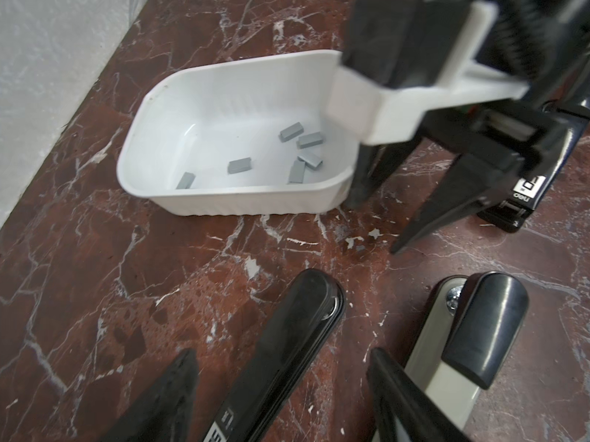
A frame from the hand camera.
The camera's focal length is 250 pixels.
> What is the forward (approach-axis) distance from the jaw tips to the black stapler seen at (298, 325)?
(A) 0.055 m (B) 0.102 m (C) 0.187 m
(A)
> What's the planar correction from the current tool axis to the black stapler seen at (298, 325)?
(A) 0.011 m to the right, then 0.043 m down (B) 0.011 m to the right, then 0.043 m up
(A)
